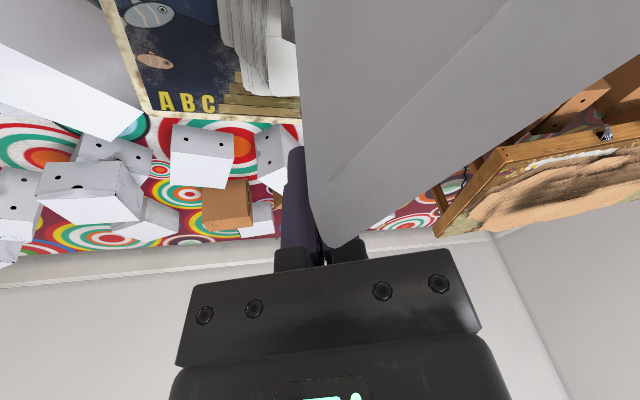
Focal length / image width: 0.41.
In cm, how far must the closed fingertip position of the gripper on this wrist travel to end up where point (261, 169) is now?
46.5

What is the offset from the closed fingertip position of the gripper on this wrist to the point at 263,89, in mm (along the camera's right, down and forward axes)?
(-58, -98, 164)

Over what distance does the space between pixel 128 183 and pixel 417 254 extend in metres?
0.635

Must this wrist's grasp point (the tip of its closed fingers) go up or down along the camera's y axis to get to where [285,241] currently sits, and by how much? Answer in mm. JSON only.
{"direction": "down", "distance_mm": 34}

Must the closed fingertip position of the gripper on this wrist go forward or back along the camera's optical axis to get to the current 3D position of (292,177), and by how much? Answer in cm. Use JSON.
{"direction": "back", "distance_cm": 1.9}

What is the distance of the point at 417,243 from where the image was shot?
56.46 inches

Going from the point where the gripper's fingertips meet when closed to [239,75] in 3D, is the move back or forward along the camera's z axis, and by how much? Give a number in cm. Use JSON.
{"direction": "forward", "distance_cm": 14.7}

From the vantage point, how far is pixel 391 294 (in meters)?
0.064

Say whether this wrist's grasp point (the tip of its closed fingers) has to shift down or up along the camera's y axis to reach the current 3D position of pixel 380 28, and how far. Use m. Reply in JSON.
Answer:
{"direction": "up", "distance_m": 0.022}

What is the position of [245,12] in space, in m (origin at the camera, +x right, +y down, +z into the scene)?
(-0.059, -0.149, 0.217)

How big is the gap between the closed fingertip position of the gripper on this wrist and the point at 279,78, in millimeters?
166

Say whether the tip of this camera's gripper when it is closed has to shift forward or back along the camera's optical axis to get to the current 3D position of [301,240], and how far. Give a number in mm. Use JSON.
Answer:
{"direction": "back", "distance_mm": 40}

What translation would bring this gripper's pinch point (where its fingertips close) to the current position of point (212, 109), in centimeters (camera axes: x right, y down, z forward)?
(-11.9, -8.2, 17.9)

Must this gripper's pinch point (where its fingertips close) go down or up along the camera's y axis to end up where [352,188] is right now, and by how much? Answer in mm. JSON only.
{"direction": "down", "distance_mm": 17}

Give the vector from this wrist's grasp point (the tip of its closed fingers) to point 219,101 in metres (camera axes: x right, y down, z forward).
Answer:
(-0.108, -0.088, 0.171)

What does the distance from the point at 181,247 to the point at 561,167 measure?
4.042ft

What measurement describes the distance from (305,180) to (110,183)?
1.785ft

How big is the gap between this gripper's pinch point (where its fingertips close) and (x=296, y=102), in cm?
21.4

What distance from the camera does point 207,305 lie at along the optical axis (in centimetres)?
7.0

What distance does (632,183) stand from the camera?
65.3 centimetres
